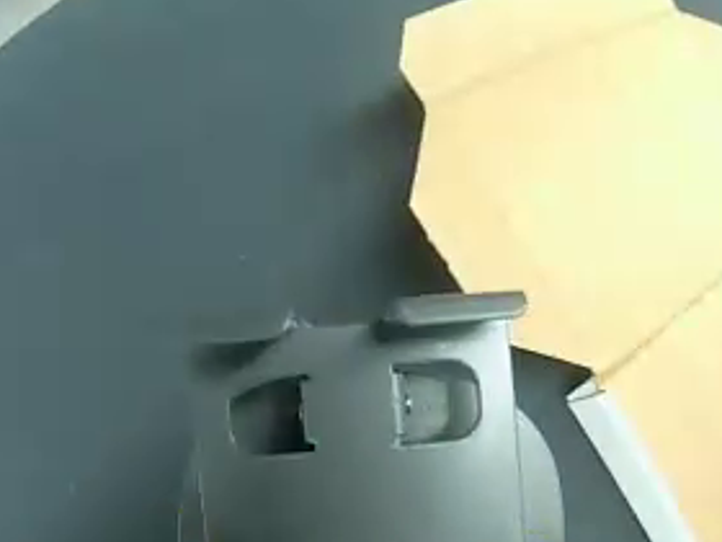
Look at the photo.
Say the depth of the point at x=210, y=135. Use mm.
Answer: 300 mm.
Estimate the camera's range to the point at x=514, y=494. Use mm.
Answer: 92 mm.
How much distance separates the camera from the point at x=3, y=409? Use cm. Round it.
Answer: 25 cm.
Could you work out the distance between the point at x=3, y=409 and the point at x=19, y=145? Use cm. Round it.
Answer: 17 cm.
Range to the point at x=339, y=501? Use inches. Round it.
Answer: 4 in.
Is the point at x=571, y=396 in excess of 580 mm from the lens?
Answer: No.
